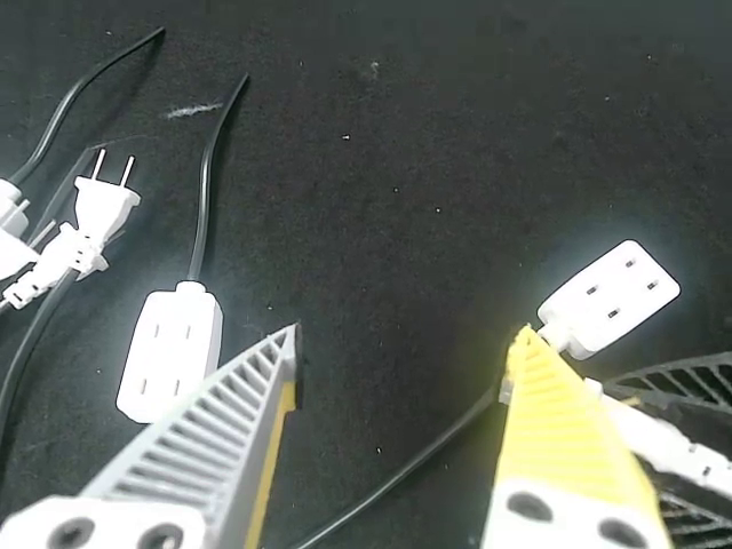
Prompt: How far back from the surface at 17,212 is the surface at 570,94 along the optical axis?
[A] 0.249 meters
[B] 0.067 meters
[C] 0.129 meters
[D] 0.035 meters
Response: B

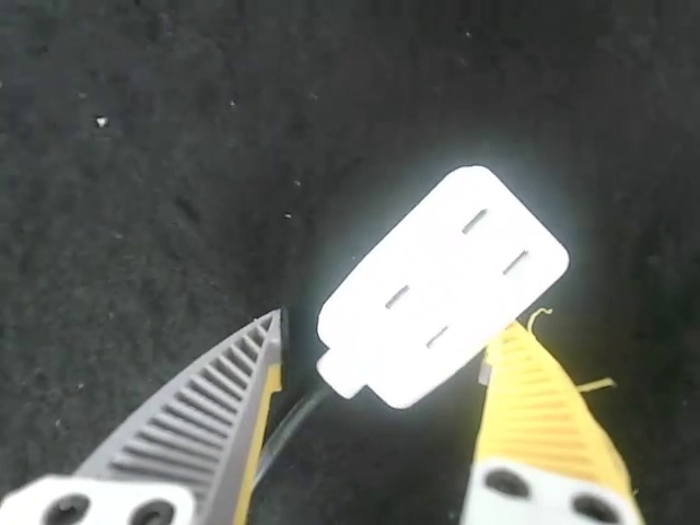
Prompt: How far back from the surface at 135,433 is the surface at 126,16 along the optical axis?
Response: 0.031 meters

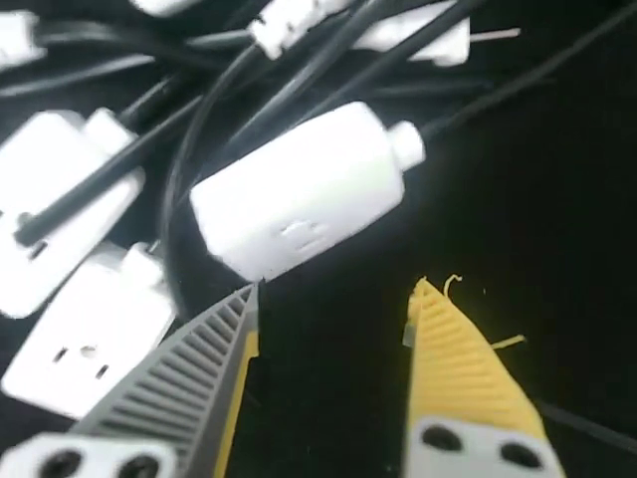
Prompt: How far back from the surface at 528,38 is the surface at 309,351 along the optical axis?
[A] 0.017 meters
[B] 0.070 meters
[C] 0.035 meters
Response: C

